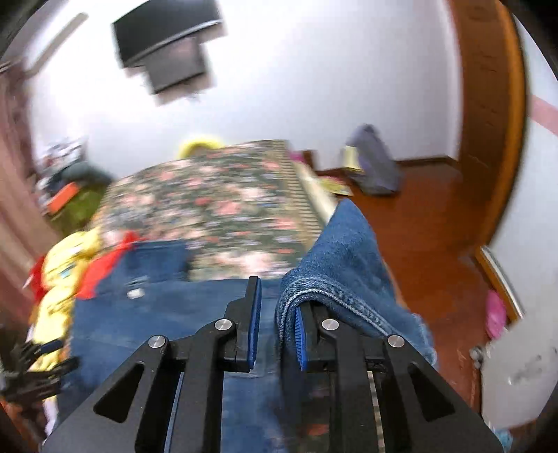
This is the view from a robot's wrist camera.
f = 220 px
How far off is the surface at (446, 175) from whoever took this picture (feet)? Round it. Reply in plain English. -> 4 ft, roughly.
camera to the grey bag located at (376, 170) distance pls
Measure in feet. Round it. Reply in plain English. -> Close to 4 ft.
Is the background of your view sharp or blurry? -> Blurry, especially towards the edges
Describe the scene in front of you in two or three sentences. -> You are in a bedroom with white walls and a reddish-brown floor, facing a bed with a floral cover. Blue denim clothing is spread over the near end of the bed, and another piece of denim hangs from your black gripper. A dark screen is mounted high on the far wall, and a brown door stands at the right.
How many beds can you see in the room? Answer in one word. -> One
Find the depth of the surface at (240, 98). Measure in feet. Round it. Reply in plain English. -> The depth is 4 ft.
